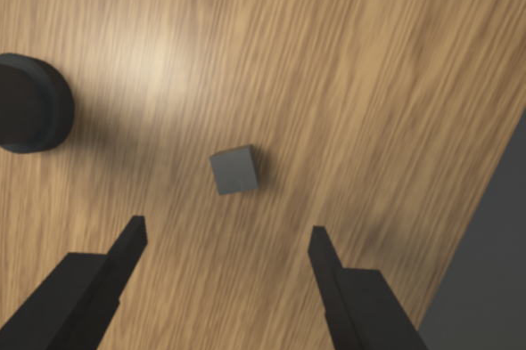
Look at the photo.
> How close are the fingertips to the block, distance-wise? Answer in a sentence.
The Euclidean distance from the gripper fingertips to the block is 6.2 cm.
> what is distance of pixel column 308, row 150 to the camera
Answer in a sentence.
The image puts pixel column 308, row 150 at a depth of 20.0 cm.
> what sideways move puts the gripper in line with pixel column 508, row 120? Answer in a sentence.
The left/right gap between the gripper fingers and pixel column 508, row 120 measures 20.2 cm to the right.
> Operator question: is pixel column 308, row 150 to the gripper's left in this view?
No
> Would moving the gripper 10 cm in its pointing direction leave it still before pixel column 508, row 120?
No
